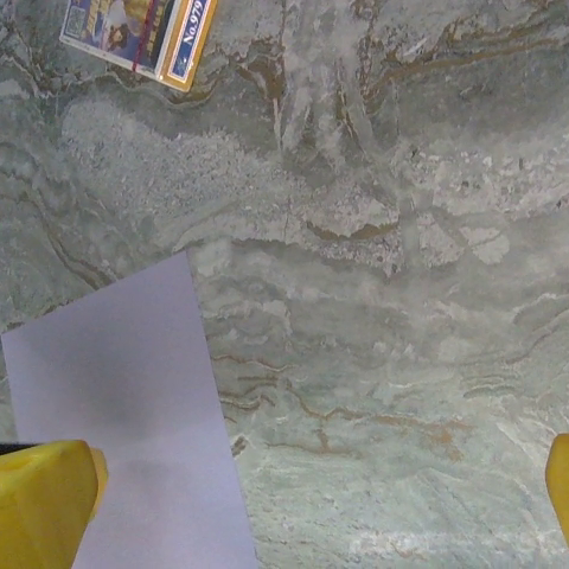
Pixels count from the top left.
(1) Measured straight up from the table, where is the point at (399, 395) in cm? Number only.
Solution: 0.0
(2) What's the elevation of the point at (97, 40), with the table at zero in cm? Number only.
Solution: 1.8
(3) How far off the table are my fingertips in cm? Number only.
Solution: 8.5
